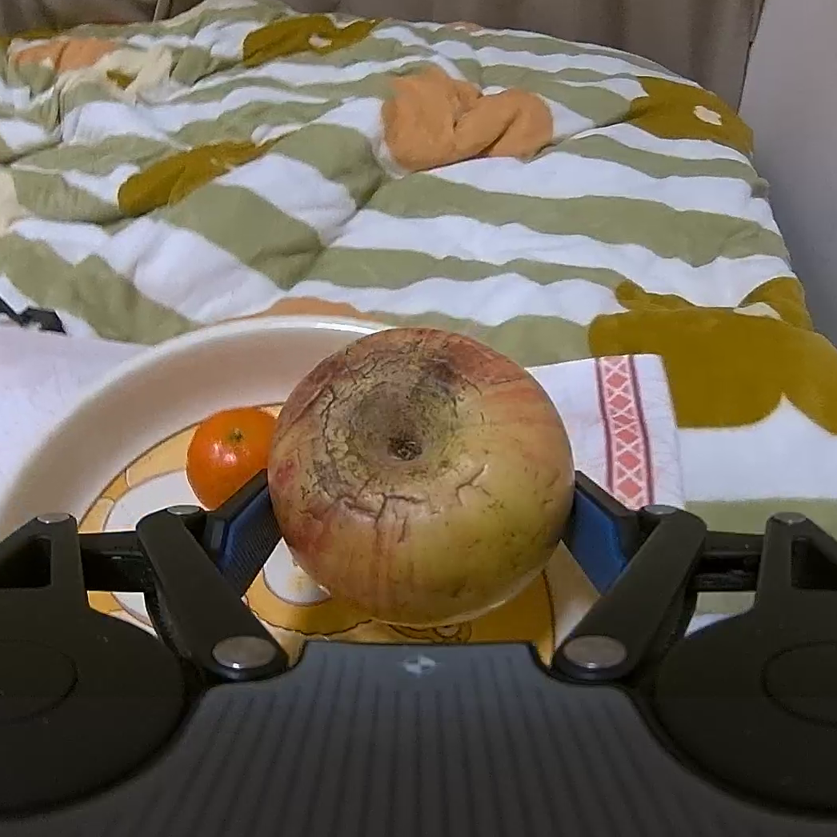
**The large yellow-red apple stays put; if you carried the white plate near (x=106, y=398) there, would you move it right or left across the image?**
right

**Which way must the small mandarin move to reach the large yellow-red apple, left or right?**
right

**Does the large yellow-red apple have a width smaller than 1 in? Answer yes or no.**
No.

